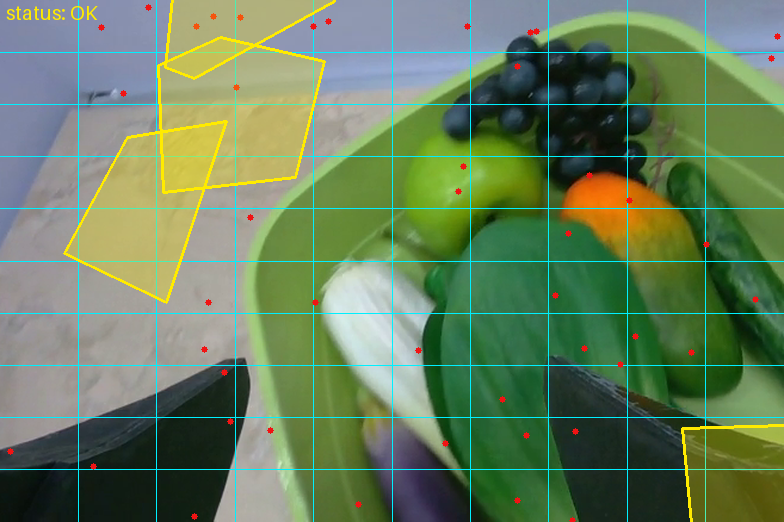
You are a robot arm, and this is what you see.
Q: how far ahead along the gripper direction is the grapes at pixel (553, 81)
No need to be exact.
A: 6 in.
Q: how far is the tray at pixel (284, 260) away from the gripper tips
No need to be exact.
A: 7 in.
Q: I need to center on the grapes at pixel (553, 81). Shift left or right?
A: Right.
